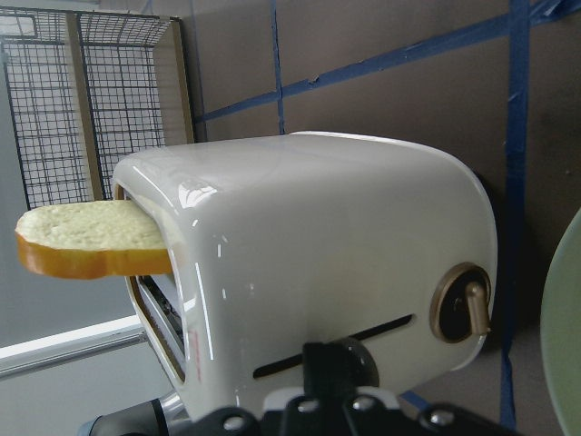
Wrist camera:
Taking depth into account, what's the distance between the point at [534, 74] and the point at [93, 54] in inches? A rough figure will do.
28 in
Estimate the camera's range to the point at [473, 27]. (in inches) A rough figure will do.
9 in
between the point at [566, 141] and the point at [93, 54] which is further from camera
The point at [93, 54]
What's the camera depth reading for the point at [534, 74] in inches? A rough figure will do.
8 in
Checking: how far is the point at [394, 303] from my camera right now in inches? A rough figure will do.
7 in
